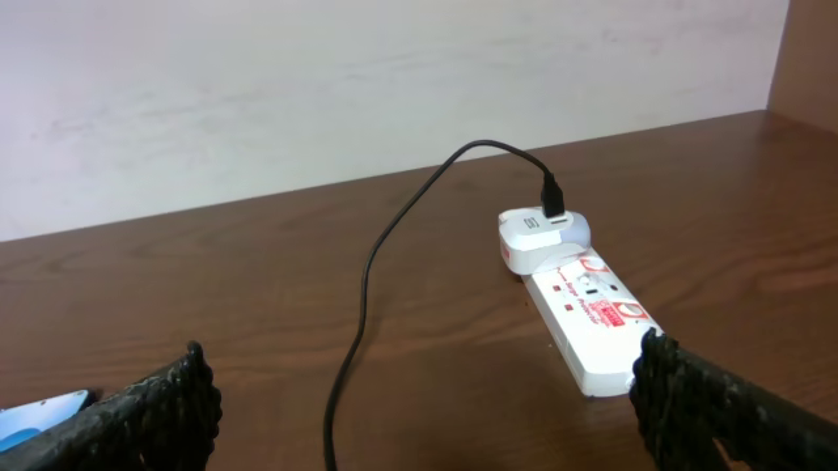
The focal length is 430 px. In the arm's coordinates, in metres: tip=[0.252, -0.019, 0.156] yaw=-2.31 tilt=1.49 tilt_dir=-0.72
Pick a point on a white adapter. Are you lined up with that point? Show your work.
White adapter: pixel (537, 236)
Spot straight below the gripper: below the image
Offset right in the image ≈ 0.077 m
Offset up in the image ≈ 0.222 m
Image right, in the arm's axes = (cos(yaw), sin(yaw)) = (cos(-2.31), sin(-2.31)) = (-0.674, -0.739)
Image up, in the arm's axes = (-sin(yaw), cos(yaw)) = (0.739, -0.674)
Move = offset right × image right + offset up × image up = 0.077 × (-0.674, -0.739) + 0.222 × (0.739, -0.674) = (0.112, -0.207) m
Goal = tip + move = (0.252, -0.019) + (0.112, -0.207) = (0.364, -0.226) m
Length of the move = √(0.112² + (-0.207)²) = 0.235 m
Lined up (within 0.02 m)? 0.235 ≥ 0.02, so no
